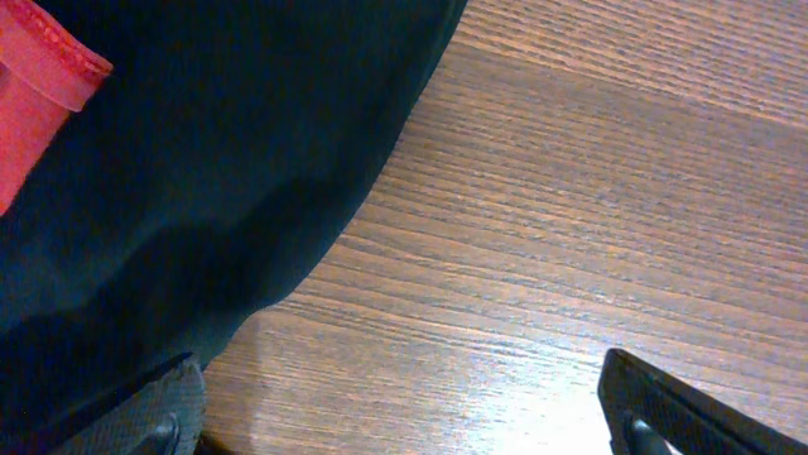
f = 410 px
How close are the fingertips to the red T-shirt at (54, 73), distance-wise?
Approx. 11.3 centimetres
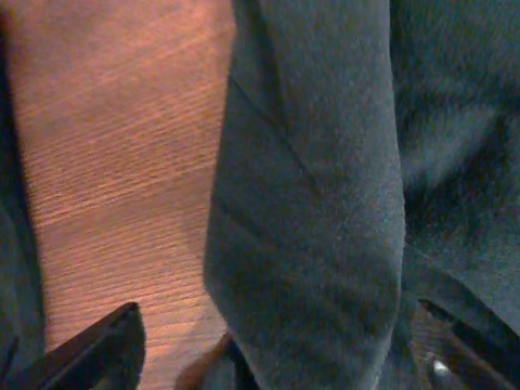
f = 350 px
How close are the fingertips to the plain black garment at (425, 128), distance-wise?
Approx. 8.8 centimetres
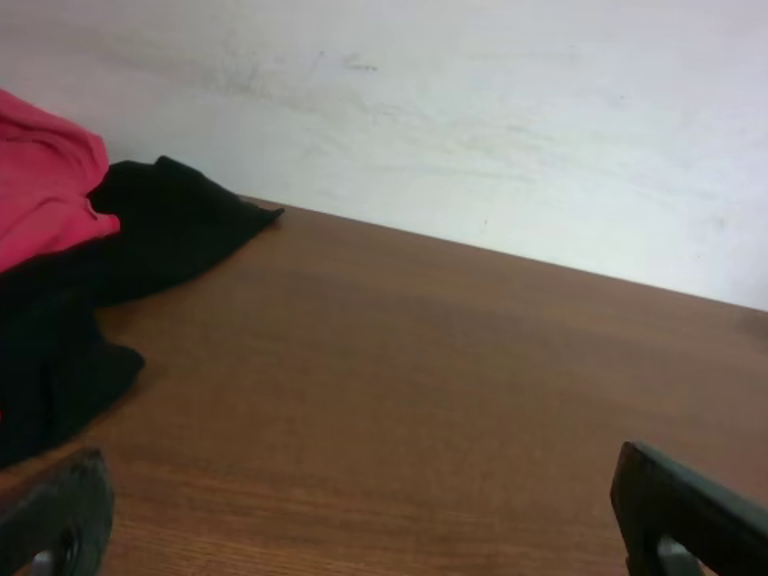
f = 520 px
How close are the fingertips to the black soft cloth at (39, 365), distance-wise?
Approx. 26.9 centimetres
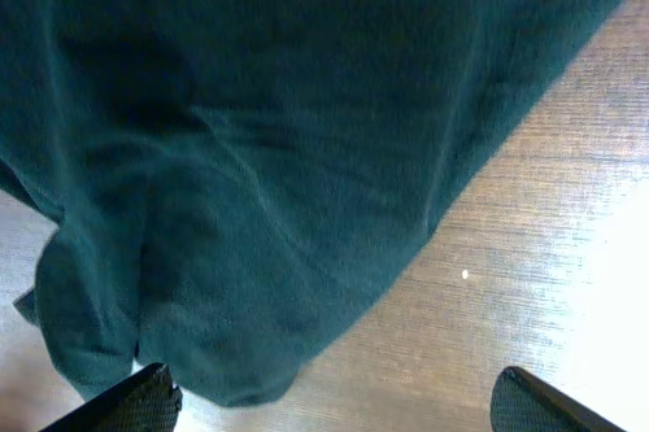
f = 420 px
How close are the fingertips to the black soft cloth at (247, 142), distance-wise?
Approx. 9.2 centimetres
